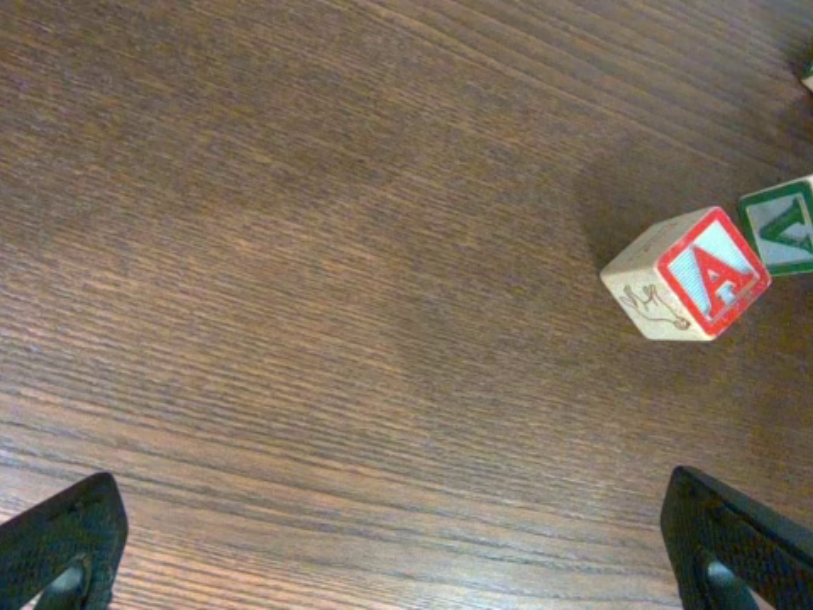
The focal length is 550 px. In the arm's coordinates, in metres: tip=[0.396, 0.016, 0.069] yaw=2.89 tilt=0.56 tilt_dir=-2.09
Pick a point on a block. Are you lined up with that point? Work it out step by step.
Block: at (685, 278)
Going straight down, the gripper lands at: (354, 433)
Error right in the picture ~ 0.094 m
Error up in the picture ~ 0.048 m
Picture right, in the arm's axes = (cos(yaw), sin(yaw)) = (cos(2.89), sin(2.89)) = (-0.969, 0.249)
Picture up, in the arm's axes = (-sin(yaw), cos(yaw)) = (-0.249, -0.969)
Move = error right * picture right + error up * picture up = 0.094 * (-0.969, 0.249) + 0.048 * (-0.249, -0.969) = (-0.103, -0.023) m
Target = tip + move = (0.396, 0.016) + (-0.103, -0.023) = (0.293, -0.007) m
Length of the move = sqrt((-0.103)**2 + (-0.023)**2) = 0.106 m
Lined up (within 0.02 m)? 0.106 >= 0.02, so no
